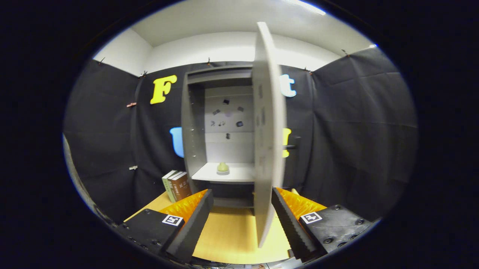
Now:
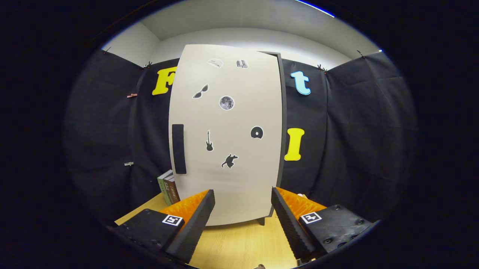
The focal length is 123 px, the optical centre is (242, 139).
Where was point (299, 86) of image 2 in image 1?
[284, 89]
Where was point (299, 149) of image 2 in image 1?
[286, 147]
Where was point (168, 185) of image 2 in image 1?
[172, 184]
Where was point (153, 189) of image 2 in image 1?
[157, 189]
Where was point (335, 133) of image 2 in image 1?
[321, 130]
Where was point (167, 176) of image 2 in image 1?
[170, 176]
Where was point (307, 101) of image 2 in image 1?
[292, 102]
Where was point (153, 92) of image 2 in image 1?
[151, 101]
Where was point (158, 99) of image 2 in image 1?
[156, 107]
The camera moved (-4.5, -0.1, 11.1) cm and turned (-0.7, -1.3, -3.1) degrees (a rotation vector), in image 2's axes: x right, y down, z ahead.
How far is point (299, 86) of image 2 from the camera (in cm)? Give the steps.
Same point in image 1: (284, 89)
Lens distortion: too large to triangulate
Depth ≈ 85.3 cm
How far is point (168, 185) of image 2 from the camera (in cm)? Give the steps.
Same point in image 1: (172, 184)
Lens distortion: too large to triangulate
Depth ≈ 51.0 cm
